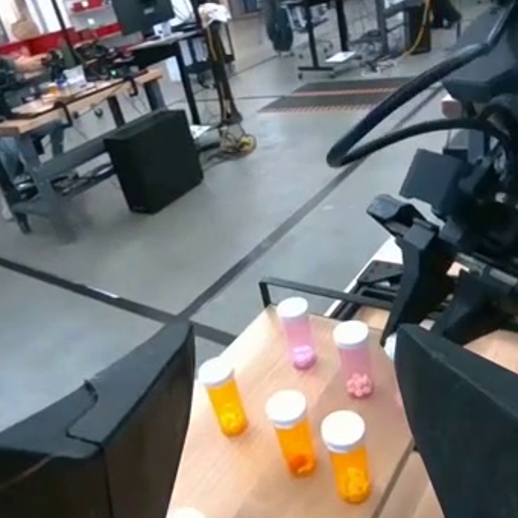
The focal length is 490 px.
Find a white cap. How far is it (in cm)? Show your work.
Pixel: (342, 426)
Opposite edges: (321, 431), (363, 431)
Span in the image = 363 − 321 = 42 px
Actual span ≈ 2.5 cm
Depth = focal length × actual span / span in the image = 490 × 2.5 / 42 = 29.2 cm
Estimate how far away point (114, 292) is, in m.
2.612
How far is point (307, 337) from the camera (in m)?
0.439
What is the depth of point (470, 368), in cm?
8.2
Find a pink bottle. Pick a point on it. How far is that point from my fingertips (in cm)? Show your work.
Where the fingertips would meet: pixel (305, 348), depth ≈ 11.0 cm
Pink bottle: pixel (292, 309), depth ≈ 42.5 cm
Forward = object depth − fingertip depth = 42.5 − 11.0 = 31.5 cm
Right of the fingertips ≈ 1.8 cm
Down from the fingertips ≈ 2.1 cm
Total distance = √(forward² + right² + down²) = √(31.5² + 1.8² + 2.1²) = 31.6 cm
